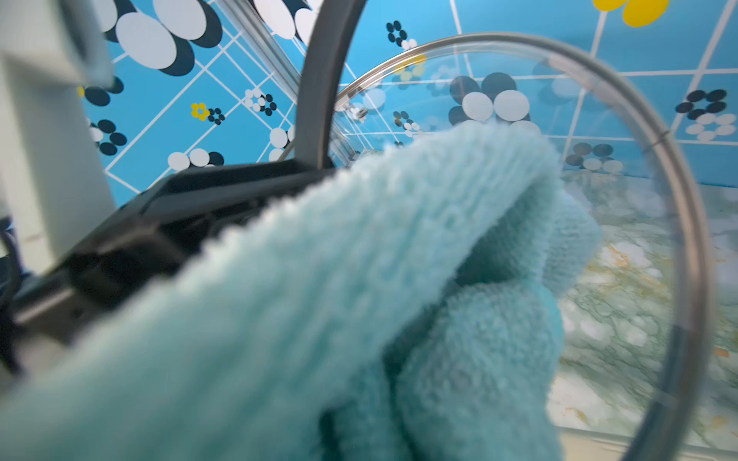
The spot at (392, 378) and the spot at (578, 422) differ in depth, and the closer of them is the spot at (392, 378).
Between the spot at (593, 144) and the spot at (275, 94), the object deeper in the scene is the spot at (275, 94).
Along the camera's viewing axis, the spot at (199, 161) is 56.1 cm out.
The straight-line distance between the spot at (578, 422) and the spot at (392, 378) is 37.3 cm.
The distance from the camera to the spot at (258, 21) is 55.0 cm.
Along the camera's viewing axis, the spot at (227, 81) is 56.7 cm out.
